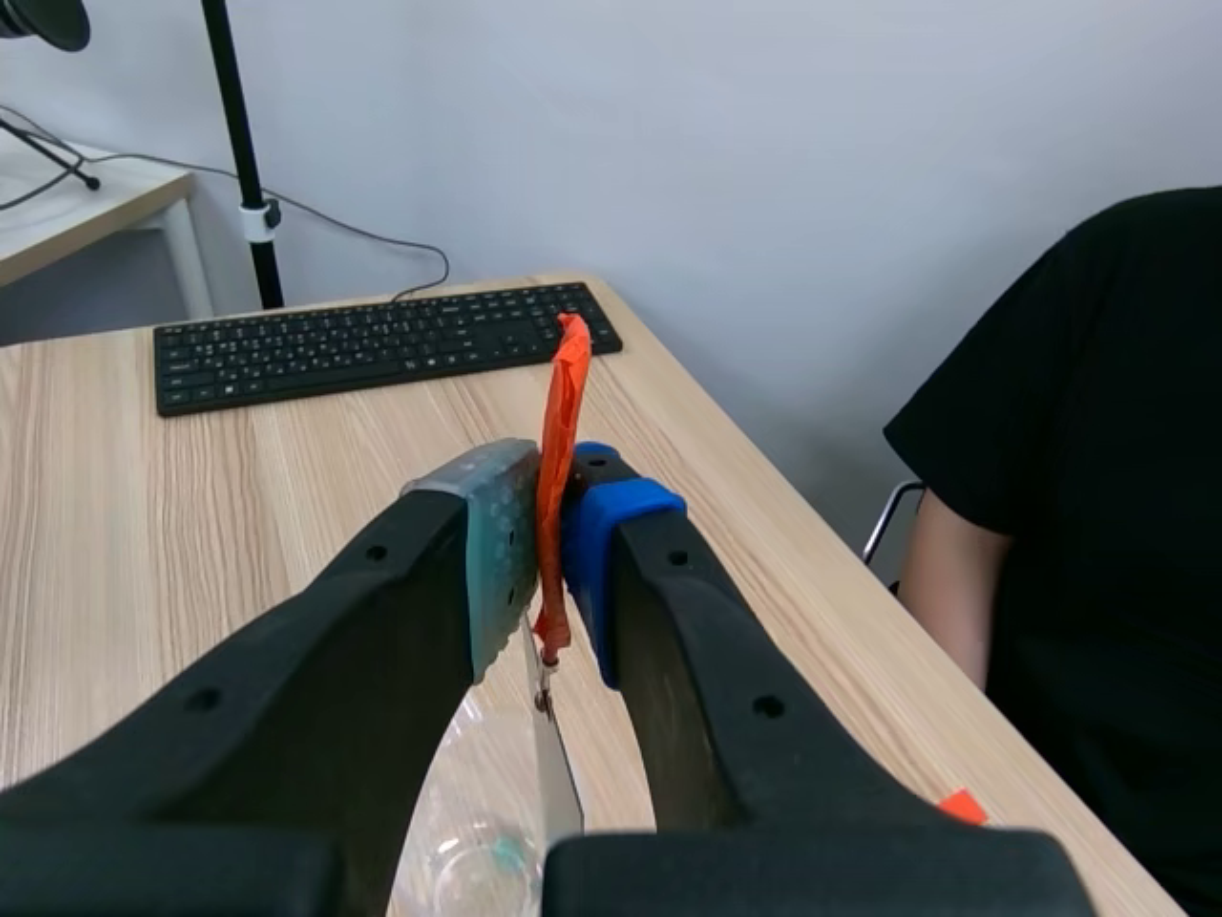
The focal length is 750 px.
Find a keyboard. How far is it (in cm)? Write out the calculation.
Location: (222, 363)
Opposite edges: (154, 372), (603, 316)
Size in pixels = sqrt((603 - 154)^2 + (372 - 316)^2) = 452 px
Real size ≈ 41.1 cm
Distance = focal length * real size / size in pixels = 750 * 41.1 / 452 = 68.2 cm
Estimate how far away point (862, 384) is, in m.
0.892
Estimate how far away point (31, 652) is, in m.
0.441
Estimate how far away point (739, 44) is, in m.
0.690
